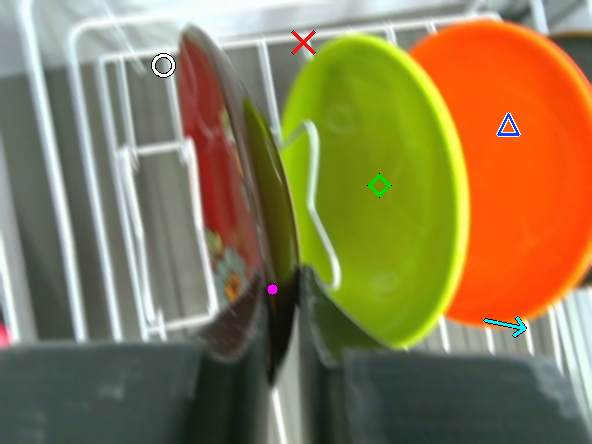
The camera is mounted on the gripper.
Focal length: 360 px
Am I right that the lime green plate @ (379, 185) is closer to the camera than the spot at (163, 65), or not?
Yes
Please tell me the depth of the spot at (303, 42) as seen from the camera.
About 251 mm
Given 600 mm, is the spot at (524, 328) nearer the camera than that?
Yes
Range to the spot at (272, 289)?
About 108 mm
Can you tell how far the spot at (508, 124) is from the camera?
About 164 mm
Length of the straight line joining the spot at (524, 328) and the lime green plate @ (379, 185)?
About 192 mm
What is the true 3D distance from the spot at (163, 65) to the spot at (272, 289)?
About 198 mm
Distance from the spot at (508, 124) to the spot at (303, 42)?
About 150 mm
